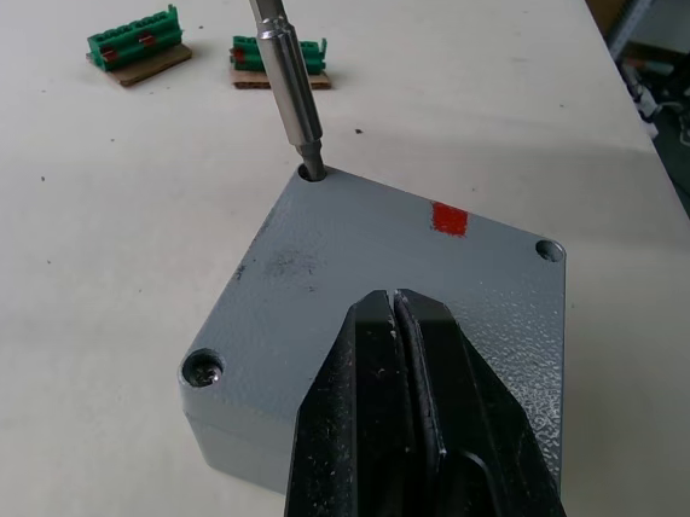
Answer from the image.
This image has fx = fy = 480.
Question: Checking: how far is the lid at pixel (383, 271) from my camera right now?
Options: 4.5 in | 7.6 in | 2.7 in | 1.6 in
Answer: 4.5 in

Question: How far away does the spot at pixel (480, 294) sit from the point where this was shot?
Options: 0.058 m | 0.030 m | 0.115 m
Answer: 0.115 m

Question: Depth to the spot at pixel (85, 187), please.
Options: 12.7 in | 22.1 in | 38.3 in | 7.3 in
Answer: 7.3 in

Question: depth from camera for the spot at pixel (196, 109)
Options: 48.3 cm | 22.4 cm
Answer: 22.4 cm

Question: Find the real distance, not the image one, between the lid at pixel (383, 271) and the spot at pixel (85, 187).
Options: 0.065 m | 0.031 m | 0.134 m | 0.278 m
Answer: 0.134 m

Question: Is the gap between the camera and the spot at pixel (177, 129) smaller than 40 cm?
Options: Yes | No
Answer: Yes

